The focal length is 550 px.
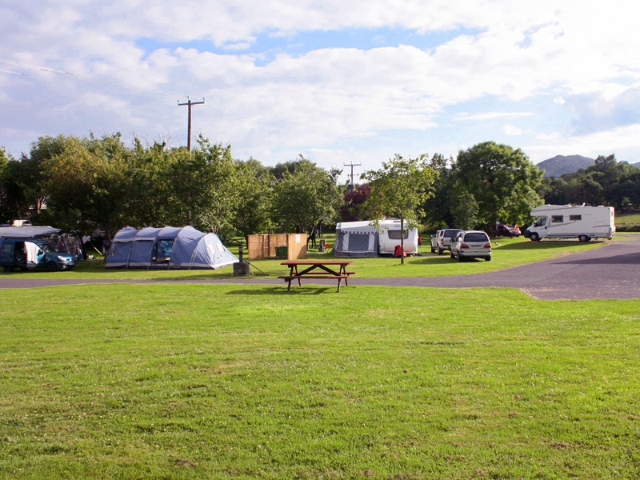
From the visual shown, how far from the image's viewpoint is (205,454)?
4.69 meters

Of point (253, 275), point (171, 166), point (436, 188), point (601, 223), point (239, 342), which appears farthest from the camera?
point (436, 188)

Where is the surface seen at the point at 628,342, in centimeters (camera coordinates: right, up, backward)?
(460, -152, -822)

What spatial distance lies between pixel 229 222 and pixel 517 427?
3579 centimetres

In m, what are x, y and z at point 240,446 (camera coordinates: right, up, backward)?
(-0.71, -1.83, -4.83)

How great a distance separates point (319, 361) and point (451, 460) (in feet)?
10.4

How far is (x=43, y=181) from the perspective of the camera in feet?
121

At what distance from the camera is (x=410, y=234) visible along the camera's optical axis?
35319 mm

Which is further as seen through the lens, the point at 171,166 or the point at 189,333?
the point at 171,166

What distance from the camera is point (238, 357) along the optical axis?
7.74m

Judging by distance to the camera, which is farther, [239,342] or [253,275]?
[253,275]

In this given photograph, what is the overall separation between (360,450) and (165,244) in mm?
26916

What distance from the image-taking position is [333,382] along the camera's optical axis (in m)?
6.47

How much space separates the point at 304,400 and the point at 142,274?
22.6 metres

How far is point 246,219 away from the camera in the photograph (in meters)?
46.0

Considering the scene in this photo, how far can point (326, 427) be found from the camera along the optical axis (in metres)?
5.17

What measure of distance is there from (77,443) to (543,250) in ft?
124

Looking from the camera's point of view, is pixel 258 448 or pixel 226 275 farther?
pixel 226 275

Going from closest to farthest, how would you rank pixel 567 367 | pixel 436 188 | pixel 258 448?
pixel 258 448 → pixel 567 367 → pixel 436 188

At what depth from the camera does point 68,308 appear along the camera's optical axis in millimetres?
12803

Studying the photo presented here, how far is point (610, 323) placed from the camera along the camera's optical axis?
31.9 feet

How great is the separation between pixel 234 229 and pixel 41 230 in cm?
1378

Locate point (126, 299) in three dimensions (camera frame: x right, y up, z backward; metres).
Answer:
(-5.12, -1.57, -14.30)
